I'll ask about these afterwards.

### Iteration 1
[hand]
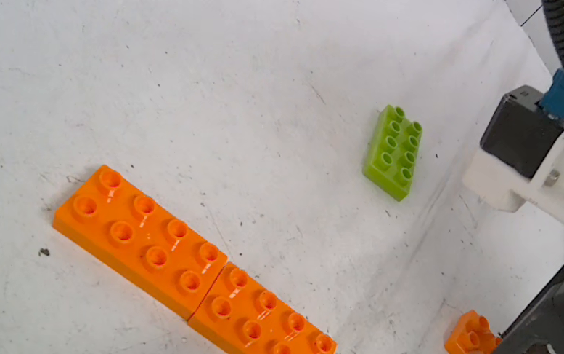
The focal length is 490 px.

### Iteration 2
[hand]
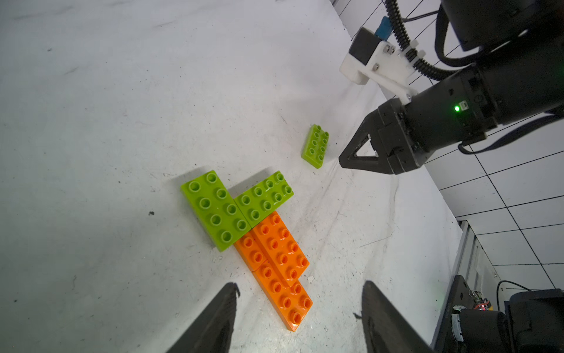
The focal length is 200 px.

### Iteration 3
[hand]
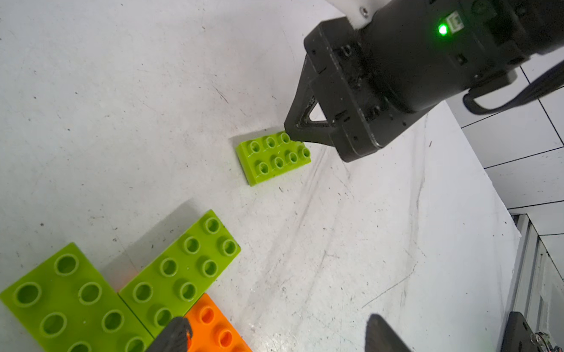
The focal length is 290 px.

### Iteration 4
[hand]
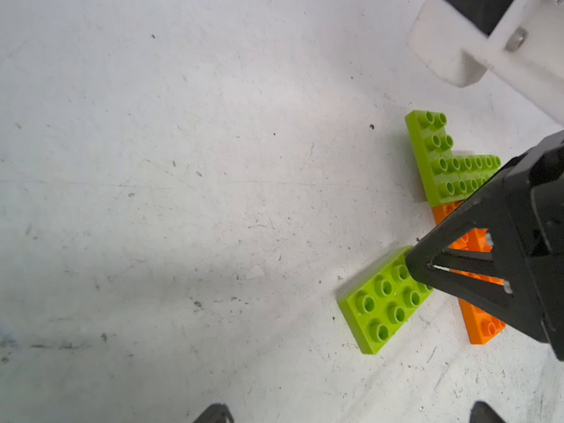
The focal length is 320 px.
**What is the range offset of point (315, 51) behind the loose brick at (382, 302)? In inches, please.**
By about 1.6 inches.

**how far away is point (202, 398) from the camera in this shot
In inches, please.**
The depth is 4.9 inches.

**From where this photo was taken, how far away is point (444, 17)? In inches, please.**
Somewhere near 4.5 inches.

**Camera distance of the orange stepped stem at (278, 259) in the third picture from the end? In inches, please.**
The depth is 7.3 inches.

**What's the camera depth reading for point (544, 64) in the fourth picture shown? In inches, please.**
Approximately 3.9 inches.

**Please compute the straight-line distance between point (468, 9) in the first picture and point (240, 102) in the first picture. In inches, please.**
Around 13.6 inches, point to point.

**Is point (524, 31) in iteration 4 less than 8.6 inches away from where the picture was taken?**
yes

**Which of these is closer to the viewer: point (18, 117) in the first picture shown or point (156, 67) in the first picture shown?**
It looks like point (18, 117) in the first picture shown is nearer.

